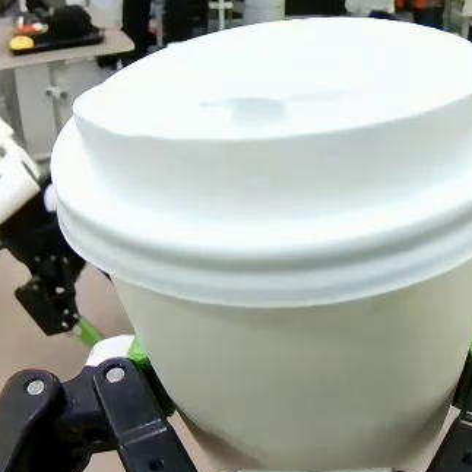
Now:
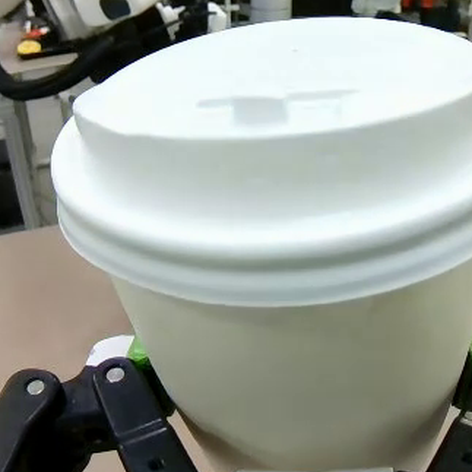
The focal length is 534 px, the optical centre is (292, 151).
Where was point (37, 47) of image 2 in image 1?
[29, 43]
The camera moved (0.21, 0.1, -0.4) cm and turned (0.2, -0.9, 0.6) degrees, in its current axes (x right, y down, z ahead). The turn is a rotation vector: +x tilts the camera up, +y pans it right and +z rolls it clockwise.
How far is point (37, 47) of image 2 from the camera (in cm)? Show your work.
In image 1: (29, 43)
Lens distortion: too large to triangulate
Depth by eye ≈ 189.5 cm
